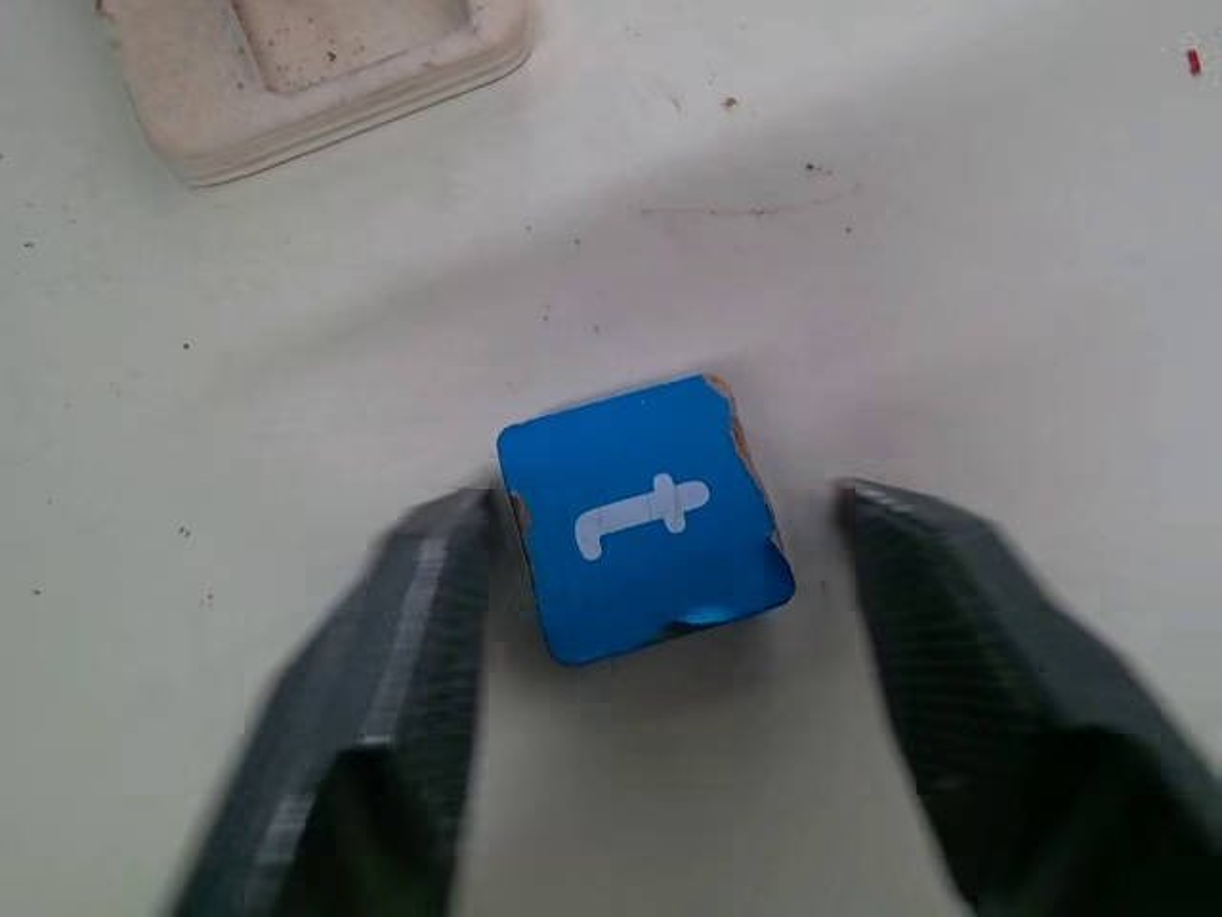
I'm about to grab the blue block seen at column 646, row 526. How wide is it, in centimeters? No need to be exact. 3
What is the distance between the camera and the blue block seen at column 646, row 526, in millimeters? 98
